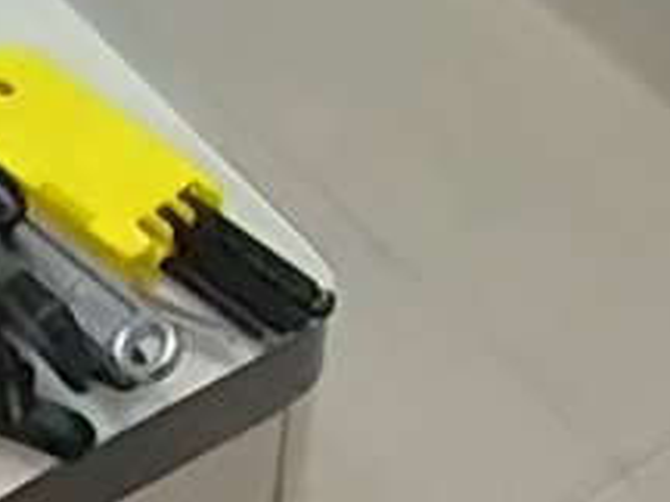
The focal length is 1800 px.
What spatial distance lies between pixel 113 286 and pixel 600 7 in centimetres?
93.9

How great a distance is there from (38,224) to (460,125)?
90.8 centimetres

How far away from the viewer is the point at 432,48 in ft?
4.88

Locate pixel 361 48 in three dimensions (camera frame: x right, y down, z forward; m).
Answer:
(0.021, -0.170, 1.540)

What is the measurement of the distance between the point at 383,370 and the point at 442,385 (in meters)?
0.06

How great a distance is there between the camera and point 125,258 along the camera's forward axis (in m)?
0.63

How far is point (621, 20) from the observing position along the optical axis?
1.47 meters

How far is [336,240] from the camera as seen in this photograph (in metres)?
1.66

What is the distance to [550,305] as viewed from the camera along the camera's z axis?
59.65 inches

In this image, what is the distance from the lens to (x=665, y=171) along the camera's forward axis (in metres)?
1.41

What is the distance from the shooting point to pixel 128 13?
1.73 meters

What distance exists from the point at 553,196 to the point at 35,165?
34.48 inches

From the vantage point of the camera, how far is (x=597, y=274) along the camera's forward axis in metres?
1.48

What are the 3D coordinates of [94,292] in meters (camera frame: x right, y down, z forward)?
(-0.080, 0.014, 0.593)

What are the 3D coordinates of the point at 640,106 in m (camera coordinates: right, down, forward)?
(0.227, -0.107, 1.395)

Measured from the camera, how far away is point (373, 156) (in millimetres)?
1563
